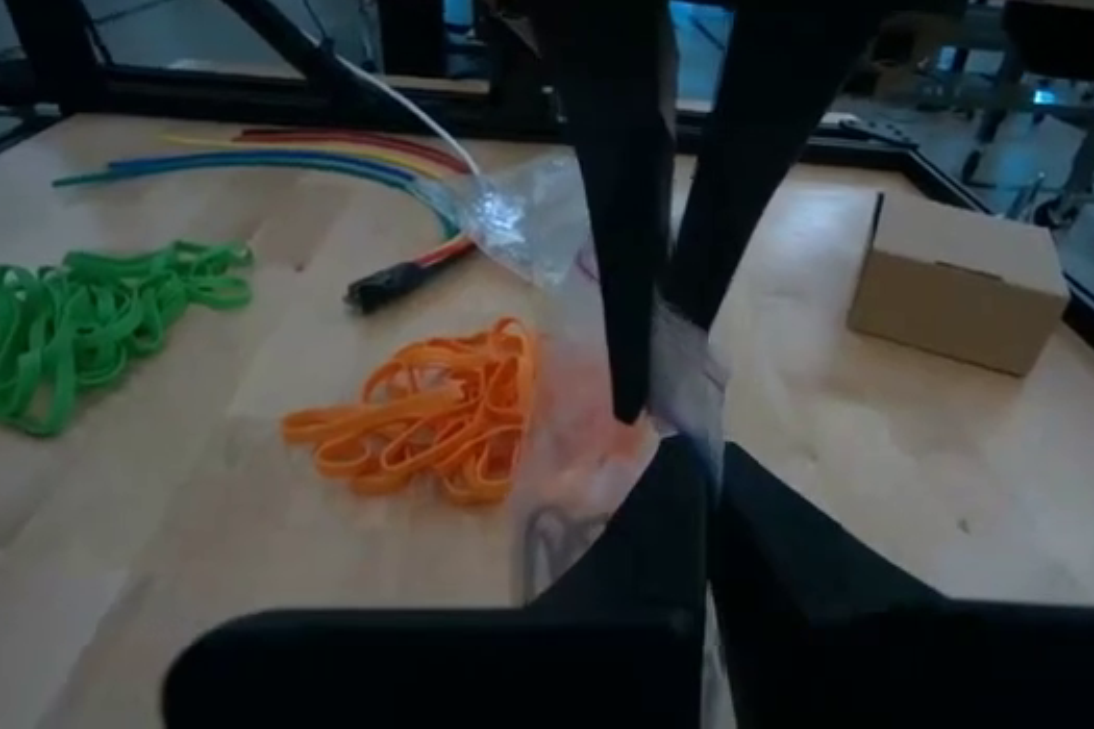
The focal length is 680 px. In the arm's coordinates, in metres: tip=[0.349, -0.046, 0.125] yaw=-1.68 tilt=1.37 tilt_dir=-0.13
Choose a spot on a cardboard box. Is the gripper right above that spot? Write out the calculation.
Cardboard box: at (961, 288)
Spot straight below the gripper: below the image
Error right in the image ~ 0.176 m
Error up in the image ~ 0.246 m
Image right, in the arm's axes = (cos(yaw), sin(yaw)) = (cos(-1.68), sin(-1.68)) = (-0.109, -0.994)
Image up, in the arm's axes = (-sin(yaw), cos(yaw)) = (0.994, -0.109)
Move = error right * image right + error up * image up = 0.176 * (-0.109, -0.994) + 0.246 * (0.994, -0.109) = (0.225, -0.202) m
Target = tip + move = (0.349, -0.046) + (0.225, -0.202) = (0.574, -0.248) m
Length of the move = sqrt(0.225**2 + (-0.202)**2) = 0.302 m
Lined up (within 0.02 m)? 0.302 >= 0.02, so no
